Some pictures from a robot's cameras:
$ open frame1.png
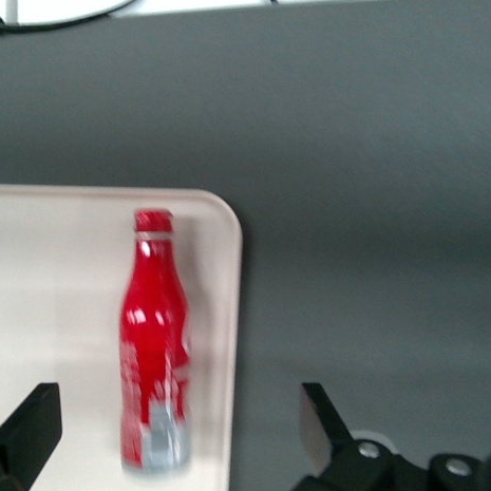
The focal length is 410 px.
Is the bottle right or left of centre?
left
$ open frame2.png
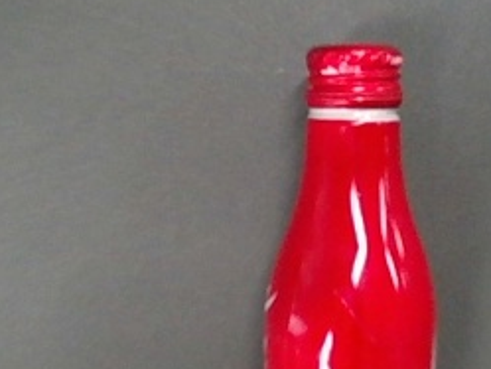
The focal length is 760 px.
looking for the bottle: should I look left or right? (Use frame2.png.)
right
